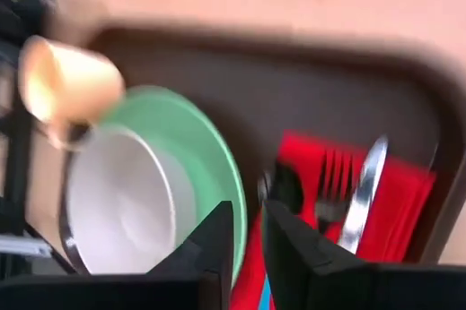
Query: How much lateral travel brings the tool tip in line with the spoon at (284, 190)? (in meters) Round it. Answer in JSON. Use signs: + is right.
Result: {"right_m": 0.04}
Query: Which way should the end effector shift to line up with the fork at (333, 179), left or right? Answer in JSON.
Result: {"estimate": "right"}
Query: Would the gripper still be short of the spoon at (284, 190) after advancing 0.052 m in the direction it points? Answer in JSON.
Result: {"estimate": true}
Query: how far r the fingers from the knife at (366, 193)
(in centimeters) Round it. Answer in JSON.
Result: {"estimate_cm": 14}
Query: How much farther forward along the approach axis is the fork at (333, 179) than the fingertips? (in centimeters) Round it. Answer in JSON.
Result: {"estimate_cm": 11}
